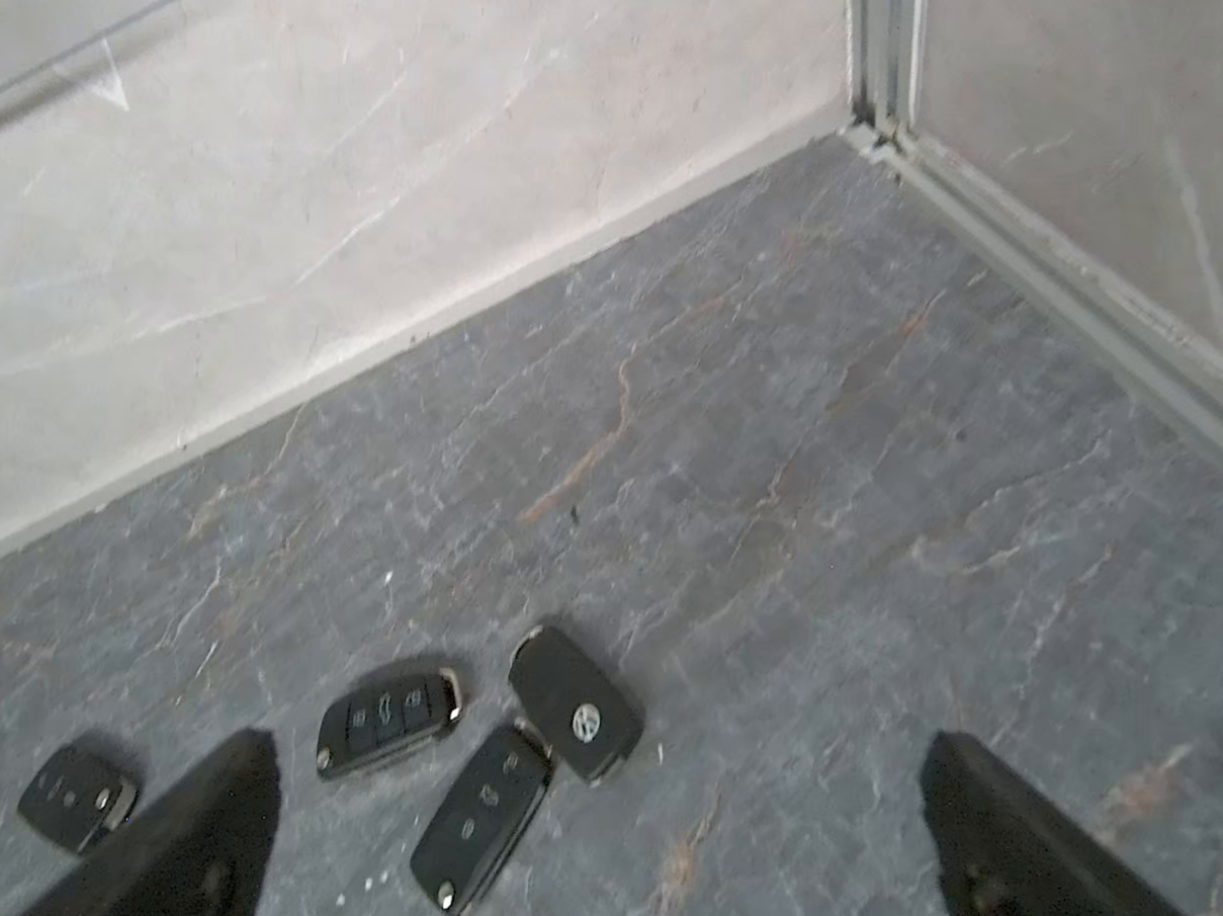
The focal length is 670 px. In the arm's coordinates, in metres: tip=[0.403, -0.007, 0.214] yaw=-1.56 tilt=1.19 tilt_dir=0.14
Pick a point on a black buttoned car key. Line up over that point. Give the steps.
Black buttoned car key: pixel (404, 710)
Going straight down, the gripper lands at: (770, 899)
Offset right in the picture ≈ -0.153 m
Offset up in the picture ≈ 0.065 m
Picture right, in the arm's axes = (cos(yaw), sin(yaw)) = (cos(-1.56), sin(-1.56)) = (0.011, -1.000)
Picture up, in the arm's axes = (-sin(yaw), cos(yaw)) = (1.000, 0.011)
Move = offset right · picture right + offset up · picture up = -0.153 · (0.011, -1.000) + 0.065 · (1.000, 0.011) = (0.063, 0.154) m
Target = tip + move = (0.403, -0.007) + (0.063, 0.154) = (0.466, 0.147) m
Length of the move = √(0.063² + 0.154²) = 0.166 m
Lined up already (within 0.02 m)? 0.166 ≥ 0.02, so no
